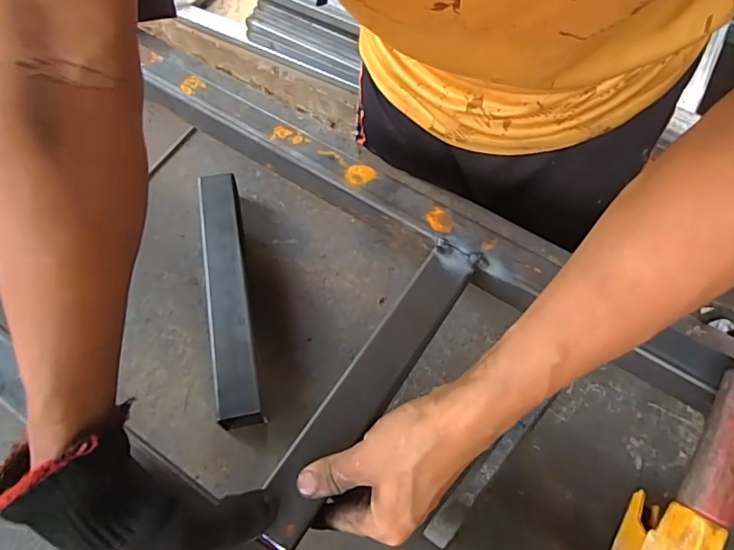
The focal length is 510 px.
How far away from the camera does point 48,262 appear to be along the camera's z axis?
257 millimetres

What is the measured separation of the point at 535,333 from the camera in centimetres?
29.3

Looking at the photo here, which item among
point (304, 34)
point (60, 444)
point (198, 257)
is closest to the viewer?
point (60, 444)

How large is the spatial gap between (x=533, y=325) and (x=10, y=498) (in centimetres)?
29.3

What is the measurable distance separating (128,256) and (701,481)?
0.412m

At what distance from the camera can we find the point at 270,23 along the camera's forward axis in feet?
4.800

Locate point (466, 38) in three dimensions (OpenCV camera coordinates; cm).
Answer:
(5.9, -13.9, 29.9)

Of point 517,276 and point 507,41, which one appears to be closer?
point 507,41

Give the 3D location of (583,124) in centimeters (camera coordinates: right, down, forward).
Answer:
(20.0, -13.9, 47.1)

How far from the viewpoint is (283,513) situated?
1.095ft

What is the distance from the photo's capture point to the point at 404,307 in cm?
41.9

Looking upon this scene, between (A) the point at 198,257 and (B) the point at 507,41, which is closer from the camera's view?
(B) the point at 507,41

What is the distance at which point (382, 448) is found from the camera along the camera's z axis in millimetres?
309

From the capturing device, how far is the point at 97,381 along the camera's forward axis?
0.289 metres

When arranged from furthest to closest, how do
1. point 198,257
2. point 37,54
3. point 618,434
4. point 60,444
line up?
point 198,257 > point 618,434 > point 60,444 > point 37,54

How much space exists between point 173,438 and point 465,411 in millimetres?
284

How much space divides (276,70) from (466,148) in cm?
119.2

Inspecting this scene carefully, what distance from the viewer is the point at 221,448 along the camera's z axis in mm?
448

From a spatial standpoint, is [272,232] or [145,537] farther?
[272,232]

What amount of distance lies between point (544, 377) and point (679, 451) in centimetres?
28.0

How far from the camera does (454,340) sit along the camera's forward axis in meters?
0.509

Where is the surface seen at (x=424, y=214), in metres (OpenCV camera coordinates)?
(0.053, -0.056, 0.471)

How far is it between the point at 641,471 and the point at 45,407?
1.541ft
